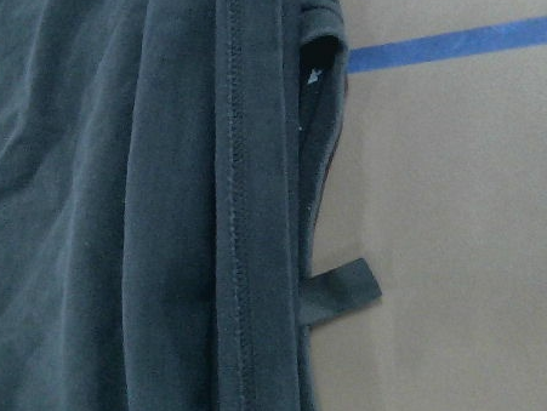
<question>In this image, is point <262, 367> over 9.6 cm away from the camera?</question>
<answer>yes</answer>
